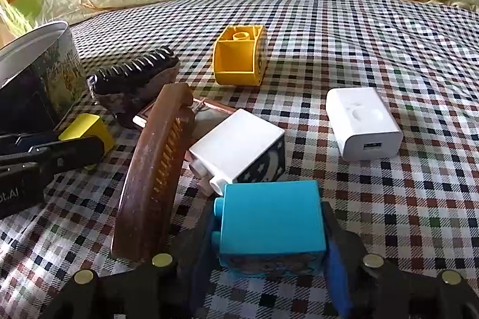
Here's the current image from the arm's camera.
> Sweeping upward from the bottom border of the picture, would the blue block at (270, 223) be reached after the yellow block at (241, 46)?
no
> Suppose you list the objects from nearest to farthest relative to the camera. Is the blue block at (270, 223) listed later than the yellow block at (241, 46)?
no
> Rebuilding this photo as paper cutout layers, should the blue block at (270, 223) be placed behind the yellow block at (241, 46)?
no
